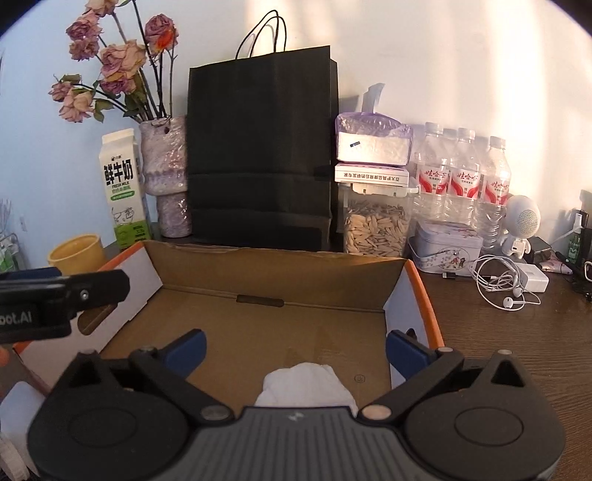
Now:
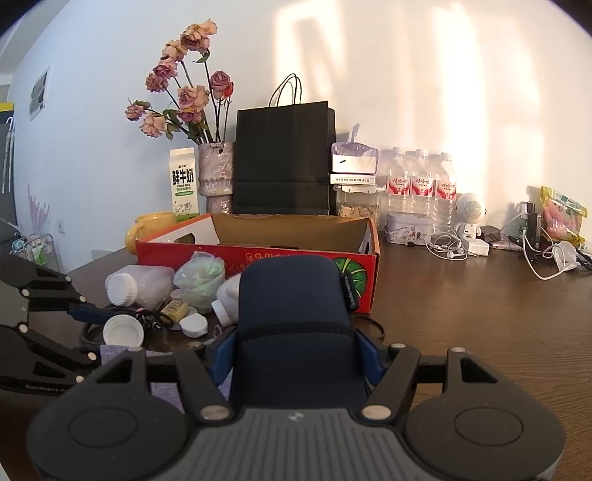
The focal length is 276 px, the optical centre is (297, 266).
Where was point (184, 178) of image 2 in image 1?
[120, 175]
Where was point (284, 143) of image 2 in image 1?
[259, 113]
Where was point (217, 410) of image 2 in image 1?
on the gripper
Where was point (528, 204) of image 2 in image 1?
[582, 214]
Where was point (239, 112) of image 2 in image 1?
[191, 71]
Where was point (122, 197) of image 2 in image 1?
[72, 191]
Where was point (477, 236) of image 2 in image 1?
[525, 254]
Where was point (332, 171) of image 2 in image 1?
[337, 159]
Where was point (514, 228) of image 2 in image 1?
[564, 243]
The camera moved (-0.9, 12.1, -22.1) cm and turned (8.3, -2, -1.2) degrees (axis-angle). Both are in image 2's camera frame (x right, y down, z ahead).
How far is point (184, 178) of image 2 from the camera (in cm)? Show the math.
In image 1: (120, 175)
Lens distortion: too large to triangulate
Depth ~ 66.8 cm
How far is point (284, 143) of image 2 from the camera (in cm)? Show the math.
In image 1: (259, 113)
Lens distortion: too large to triangulate
Depth ~ 62.4 cm
